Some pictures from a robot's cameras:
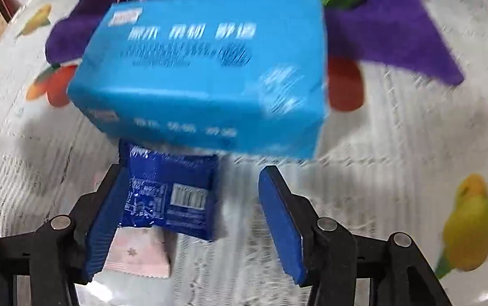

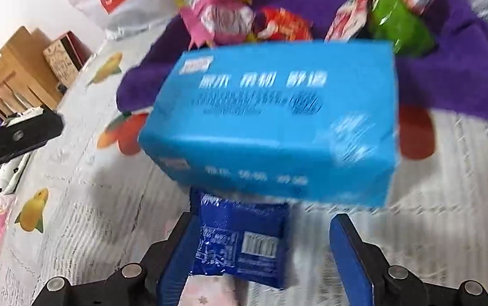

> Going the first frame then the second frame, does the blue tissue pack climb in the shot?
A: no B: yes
A
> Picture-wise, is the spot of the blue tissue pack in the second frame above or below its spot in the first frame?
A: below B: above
A
